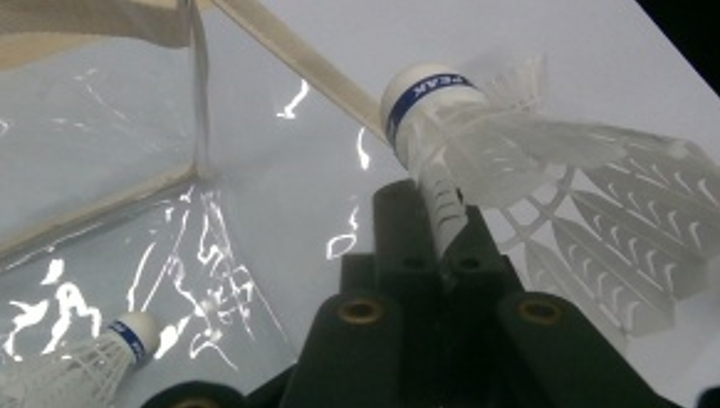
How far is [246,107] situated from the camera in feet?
1.29

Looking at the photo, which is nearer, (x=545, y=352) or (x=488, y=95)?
(x=545, y=352)

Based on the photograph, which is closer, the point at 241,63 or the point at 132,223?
the point at 132,223

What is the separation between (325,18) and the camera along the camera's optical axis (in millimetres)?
444

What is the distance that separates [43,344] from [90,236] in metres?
0.07

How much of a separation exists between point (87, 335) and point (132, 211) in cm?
7.8

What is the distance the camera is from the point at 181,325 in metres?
0.33

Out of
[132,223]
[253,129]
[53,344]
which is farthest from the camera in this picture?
[253,129]

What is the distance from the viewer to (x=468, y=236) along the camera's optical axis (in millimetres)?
91

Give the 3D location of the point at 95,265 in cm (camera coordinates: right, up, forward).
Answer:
(-15.9, -3.7, 32.5)

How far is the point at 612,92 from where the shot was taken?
20.08 inches

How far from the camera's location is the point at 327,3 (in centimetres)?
45.1

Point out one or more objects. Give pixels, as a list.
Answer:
- white shuttlecock (572, 176)

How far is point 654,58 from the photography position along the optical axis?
1.794ft

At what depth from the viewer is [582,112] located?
490 millimetres

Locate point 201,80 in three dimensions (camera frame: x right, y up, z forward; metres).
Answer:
(-0.075, 0.059, 0.255)

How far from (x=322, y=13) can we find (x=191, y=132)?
15.7 cm

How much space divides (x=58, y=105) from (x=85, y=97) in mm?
17
